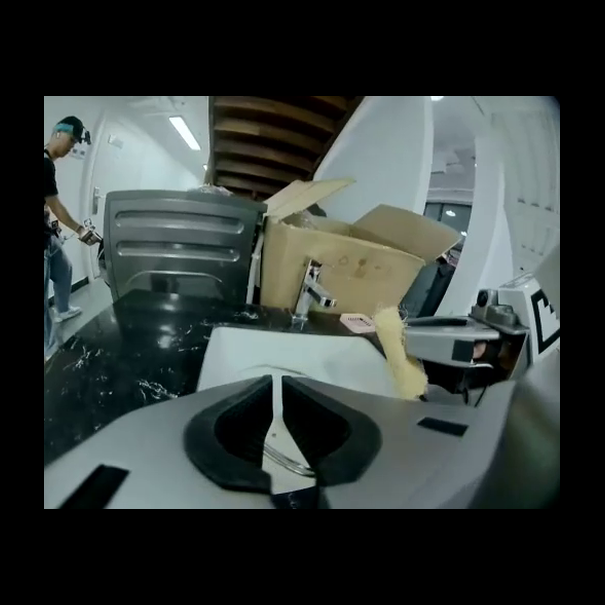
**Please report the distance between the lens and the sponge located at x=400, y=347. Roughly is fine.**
about 14 cm

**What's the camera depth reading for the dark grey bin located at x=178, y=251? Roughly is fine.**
about 38 cm

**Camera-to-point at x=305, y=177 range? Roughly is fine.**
about 168 cm

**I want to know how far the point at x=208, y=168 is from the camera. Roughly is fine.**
about 132 cm

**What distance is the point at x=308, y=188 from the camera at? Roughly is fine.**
about 51 cm

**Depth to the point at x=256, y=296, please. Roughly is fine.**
about 59 cm

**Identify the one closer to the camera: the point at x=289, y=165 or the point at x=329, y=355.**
the point at x=329, y=355

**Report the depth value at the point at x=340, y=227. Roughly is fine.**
about 91 cm

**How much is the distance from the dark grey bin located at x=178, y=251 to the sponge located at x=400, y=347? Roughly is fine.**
about 57 cm

